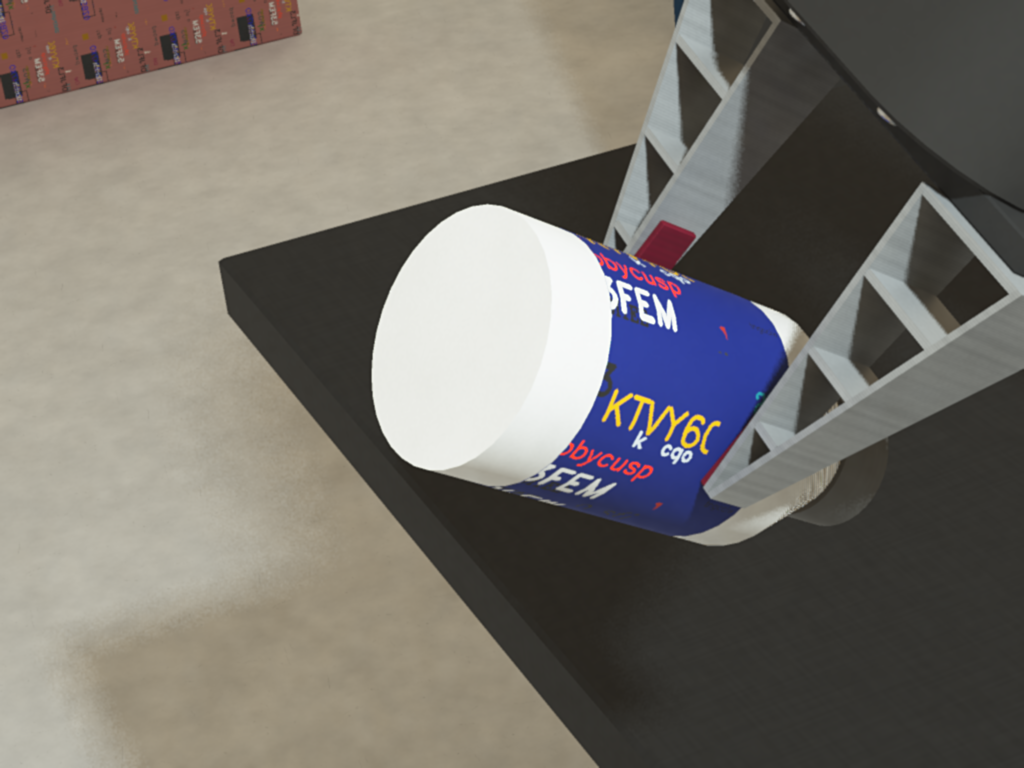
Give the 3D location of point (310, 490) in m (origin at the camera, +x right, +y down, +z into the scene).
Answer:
(-0.222, 0.117, 2.434)

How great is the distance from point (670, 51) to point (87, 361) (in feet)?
7.778

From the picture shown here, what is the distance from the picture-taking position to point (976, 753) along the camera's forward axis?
2.066 feet

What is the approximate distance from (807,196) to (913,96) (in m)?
0.585

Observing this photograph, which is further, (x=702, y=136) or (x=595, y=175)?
(x=595, y=175)

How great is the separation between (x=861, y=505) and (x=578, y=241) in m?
0.100

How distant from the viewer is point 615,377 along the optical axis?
0.407m

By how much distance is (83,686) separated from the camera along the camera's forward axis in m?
2.154

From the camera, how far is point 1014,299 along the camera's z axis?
37.4 cm

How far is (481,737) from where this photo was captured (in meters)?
2.022

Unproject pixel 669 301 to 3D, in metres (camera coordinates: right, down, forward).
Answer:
(0.030, -0.016, 0.422)

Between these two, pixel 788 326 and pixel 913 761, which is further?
pixel 913 761

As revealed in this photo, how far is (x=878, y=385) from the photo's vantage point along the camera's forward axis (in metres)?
0.396

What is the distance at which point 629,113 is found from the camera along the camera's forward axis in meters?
3.290

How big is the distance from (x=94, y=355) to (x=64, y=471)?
28.3 centimetres

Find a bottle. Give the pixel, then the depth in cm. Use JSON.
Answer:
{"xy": [589, 380], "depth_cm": 40.3}

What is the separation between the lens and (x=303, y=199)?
3.133 m

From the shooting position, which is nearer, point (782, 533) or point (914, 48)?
point (914, 48)
